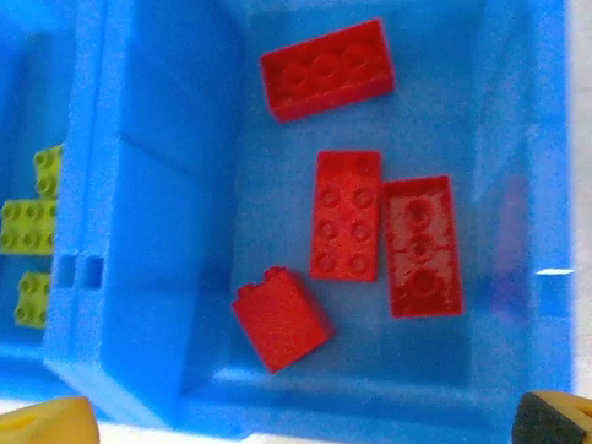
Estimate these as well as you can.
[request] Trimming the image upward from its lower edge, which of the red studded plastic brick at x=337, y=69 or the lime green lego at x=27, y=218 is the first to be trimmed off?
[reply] The lime green lego.
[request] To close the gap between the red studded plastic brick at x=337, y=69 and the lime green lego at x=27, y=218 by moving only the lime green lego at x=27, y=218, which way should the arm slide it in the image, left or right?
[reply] Right.
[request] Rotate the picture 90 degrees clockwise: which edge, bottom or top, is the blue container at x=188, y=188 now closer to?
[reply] Top.
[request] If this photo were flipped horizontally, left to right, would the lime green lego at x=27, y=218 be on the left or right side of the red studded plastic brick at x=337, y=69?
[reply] Right.
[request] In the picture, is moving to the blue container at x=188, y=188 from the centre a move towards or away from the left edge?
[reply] Towards.
